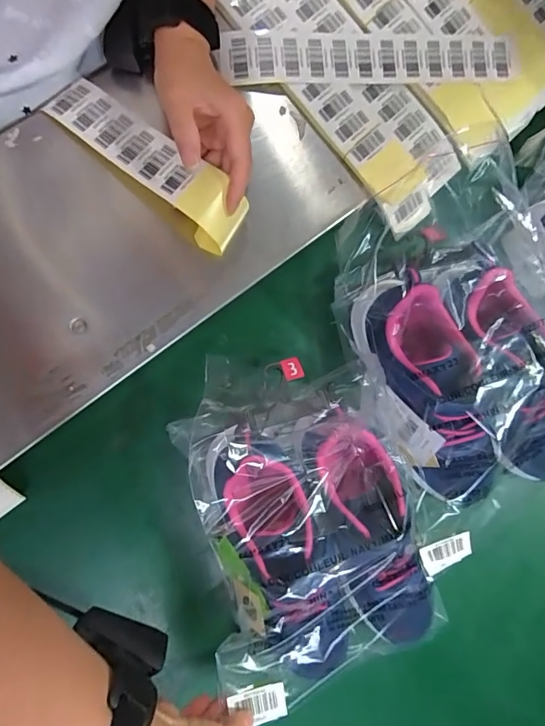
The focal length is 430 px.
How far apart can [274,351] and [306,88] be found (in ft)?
0.860

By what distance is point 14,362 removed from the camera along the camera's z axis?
47.9 centimetres

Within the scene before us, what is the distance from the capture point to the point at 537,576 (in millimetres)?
479

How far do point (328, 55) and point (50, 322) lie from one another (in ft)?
1.437

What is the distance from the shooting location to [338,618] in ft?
1.294

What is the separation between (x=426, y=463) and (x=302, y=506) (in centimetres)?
13.3

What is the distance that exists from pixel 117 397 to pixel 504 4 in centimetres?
58.8

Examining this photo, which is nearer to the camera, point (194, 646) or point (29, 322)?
point (194, 646)

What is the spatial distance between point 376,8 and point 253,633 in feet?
2.065

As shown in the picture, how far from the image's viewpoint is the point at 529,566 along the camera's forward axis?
0.475 meters

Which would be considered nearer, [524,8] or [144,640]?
[144,640]

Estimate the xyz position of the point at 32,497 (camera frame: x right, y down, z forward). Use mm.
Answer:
(-227, 127, 405)

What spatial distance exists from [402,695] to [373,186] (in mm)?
543

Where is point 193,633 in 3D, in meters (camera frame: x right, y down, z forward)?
(-0.085, 0.291, 0.462)

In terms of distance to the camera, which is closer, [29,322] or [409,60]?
[409,60]

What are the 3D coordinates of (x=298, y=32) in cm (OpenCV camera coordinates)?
(2.6, -32.6, 42.2)

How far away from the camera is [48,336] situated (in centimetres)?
53.1

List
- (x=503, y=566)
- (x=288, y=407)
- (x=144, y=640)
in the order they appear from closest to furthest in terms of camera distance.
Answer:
(x=144, y=640), (x=288, y=407), (x=503, y=566)

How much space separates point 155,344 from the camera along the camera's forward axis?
1.342 ft

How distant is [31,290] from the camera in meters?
0.531

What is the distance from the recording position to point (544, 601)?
481 millimetres

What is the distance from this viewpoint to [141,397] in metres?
0.435

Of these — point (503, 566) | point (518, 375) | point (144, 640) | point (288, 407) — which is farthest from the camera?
point (503, 566)
